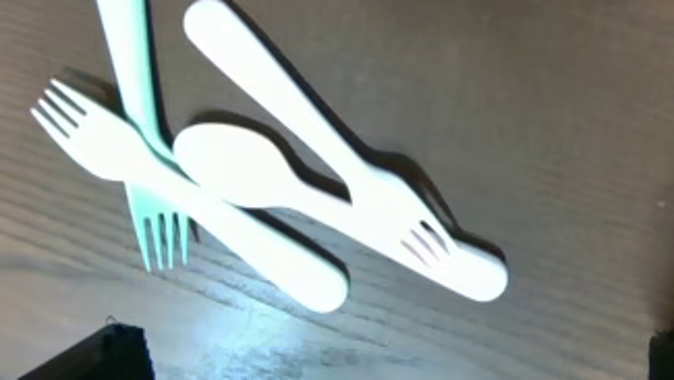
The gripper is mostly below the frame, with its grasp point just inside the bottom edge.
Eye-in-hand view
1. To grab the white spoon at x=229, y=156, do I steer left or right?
left
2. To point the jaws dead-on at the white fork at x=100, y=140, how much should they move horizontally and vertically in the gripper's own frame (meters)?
0.125 m left; 0.061 m down
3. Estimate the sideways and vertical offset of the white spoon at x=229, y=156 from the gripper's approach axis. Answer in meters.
0.071 m left; 0.071 m down
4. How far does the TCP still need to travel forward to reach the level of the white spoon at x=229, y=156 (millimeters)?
approx. 188 mm
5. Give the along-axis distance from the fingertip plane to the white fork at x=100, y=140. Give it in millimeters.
approx. 184 mm
